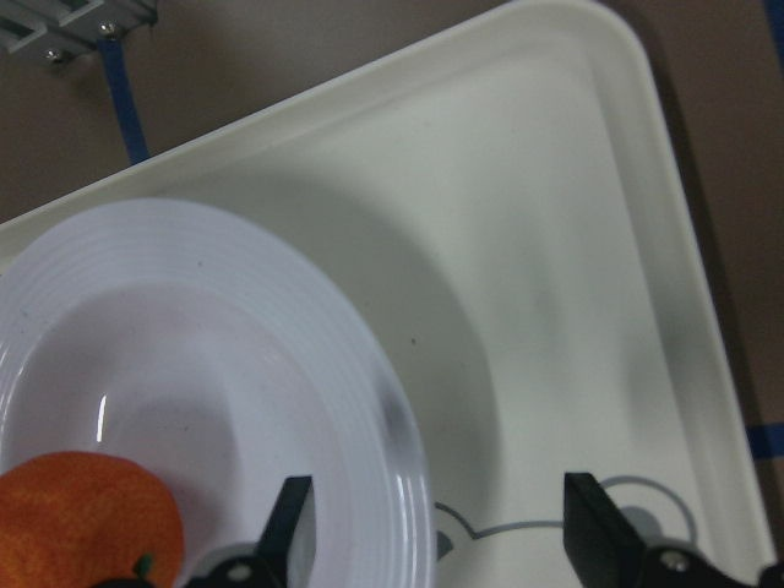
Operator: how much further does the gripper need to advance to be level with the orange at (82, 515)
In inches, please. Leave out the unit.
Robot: 1.1
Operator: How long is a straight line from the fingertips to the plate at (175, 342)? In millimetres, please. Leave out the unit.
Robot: 132
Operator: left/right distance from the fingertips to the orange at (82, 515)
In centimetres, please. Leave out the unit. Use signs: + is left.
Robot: 11.7
